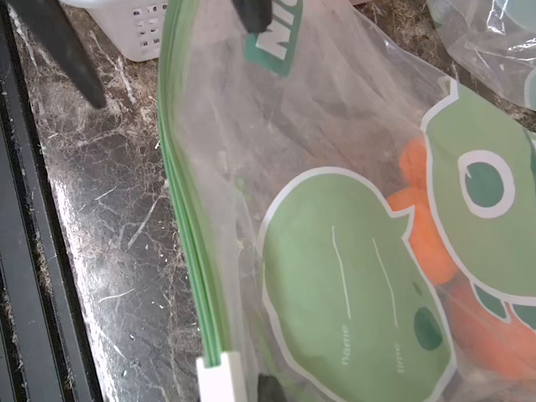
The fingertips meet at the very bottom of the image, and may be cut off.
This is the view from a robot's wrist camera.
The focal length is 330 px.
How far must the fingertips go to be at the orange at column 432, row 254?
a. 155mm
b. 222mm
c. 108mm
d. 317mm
a
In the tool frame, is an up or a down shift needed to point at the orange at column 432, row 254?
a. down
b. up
a
